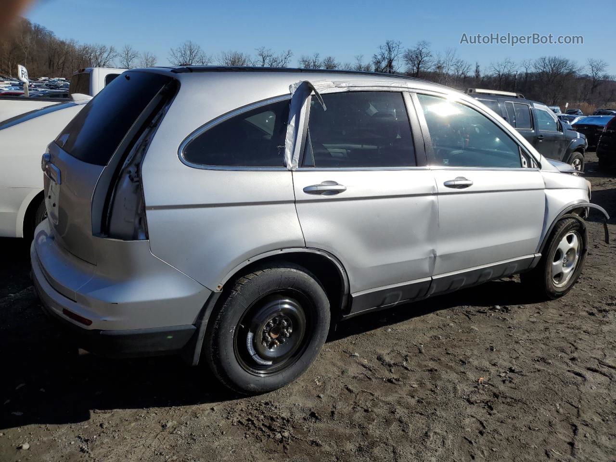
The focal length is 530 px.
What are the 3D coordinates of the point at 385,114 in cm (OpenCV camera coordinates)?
(51, -77, 354)

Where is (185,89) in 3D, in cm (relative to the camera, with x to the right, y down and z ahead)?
(-64, -73, 278)

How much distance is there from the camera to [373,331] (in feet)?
13.4

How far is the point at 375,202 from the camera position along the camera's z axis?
3281 mm

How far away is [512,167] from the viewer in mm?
4238

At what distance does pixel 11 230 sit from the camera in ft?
15.8

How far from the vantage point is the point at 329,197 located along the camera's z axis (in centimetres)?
308

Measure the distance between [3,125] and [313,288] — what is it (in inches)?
142

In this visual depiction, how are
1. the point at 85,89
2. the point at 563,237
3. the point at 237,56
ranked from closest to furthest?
the point at 563,237
the point at 85,89
the point at 237,56

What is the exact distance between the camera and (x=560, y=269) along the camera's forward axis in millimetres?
4766

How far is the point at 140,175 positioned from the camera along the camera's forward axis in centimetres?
254

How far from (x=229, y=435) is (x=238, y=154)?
1.48 m

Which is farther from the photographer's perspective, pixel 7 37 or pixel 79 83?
pixel 79 83

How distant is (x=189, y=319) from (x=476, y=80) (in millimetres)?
55791

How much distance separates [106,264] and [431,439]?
1887 millimetres

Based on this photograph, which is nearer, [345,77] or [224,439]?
[224,439]

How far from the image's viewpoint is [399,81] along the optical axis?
12.0 feet

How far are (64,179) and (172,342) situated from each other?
1.06 m

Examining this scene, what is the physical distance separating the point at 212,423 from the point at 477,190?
93.5 inches

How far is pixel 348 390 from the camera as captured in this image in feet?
10.7

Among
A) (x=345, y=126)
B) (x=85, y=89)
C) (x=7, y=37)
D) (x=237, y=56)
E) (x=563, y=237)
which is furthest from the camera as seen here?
(x=237, y=56)

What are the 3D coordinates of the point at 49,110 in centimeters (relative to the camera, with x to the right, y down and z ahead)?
(-253, -118, 522)

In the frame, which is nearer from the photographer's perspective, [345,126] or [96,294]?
[96,294]
